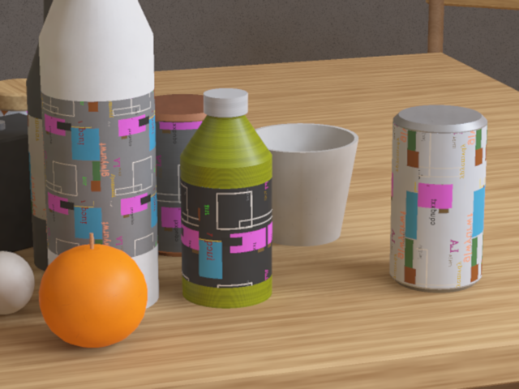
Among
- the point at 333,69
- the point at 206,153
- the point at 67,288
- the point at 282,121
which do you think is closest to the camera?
the point at 67,288

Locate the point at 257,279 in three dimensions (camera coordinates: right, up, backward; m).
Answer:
(-0.001, -0.058, -1.132)

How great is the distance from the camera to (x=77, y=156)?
108.4 centimetres

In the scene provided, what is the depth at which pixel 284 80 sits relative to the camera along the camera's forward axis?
1802 mm

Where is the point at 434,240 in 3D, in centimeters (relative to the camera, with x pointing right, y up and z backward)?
(12.1, -3.2, -114.3)

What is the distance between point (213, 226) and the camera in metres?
1.11

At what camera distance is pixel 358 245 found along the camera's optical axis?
126.0 centimetres

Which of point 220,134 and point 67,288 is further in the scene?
point 220,134

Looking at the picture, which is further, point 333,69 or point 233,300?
point 333,69

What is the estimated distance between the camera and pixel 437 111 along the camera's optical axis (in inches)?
45.67

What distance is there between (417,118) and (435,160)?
0.03 m

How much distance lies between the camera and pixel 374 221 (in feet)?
4.32

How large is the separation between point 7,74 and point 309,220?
3069mm

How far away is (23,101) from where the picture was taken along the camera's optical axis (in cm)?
132.2

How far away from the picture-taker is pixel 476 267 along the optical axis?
116.3 centimetres

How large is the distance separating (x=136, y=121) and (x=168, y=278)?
0.15 meters

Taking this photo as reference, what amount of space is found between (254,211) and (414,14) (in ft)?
11.87
